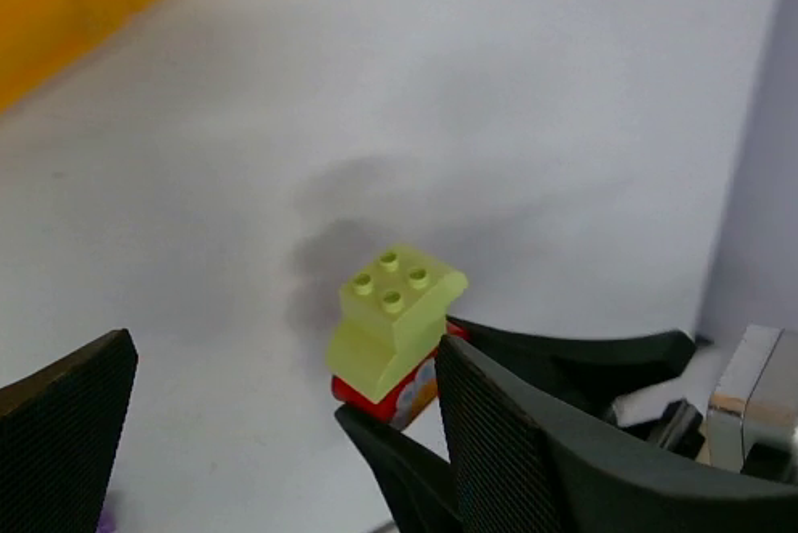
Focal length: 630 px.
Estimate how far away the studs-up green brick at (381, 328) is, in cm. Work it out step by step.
True size ≈ 6.3 cm
Opposite edges: (350, 383), (424, 255)
Size in the image = sqrt((424 - 350)^2 + (383 - 255)^2) = 148 px
Depth = focal length * true size / size in the image = 630 * 6.3 / 148 = 26.8 cm
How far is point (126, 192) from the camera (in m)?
0.267
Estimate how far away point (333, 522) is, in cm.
41.6
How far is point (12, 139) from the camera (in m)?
0.236
